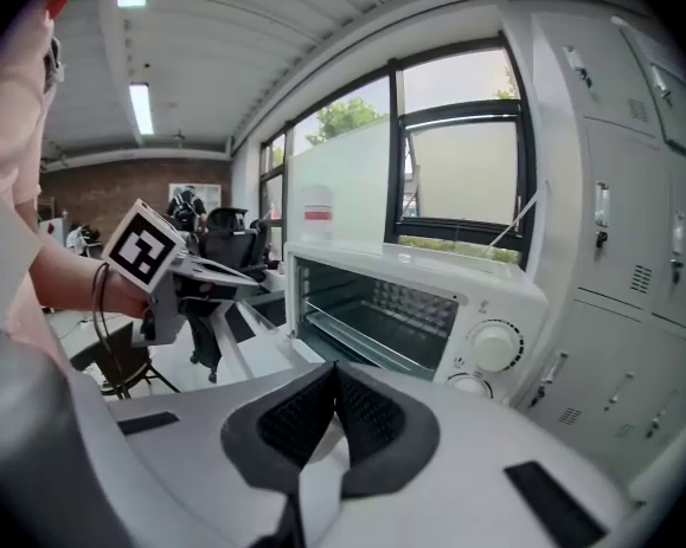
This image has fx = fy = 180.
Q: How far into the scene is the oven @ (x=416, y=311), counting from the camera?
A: 17.8 inches
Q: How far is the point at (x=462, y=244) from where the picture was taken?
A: 42.5 inches
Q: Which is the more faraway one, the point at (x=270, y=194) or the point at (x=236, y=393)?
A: the point at (x=270, y=194)
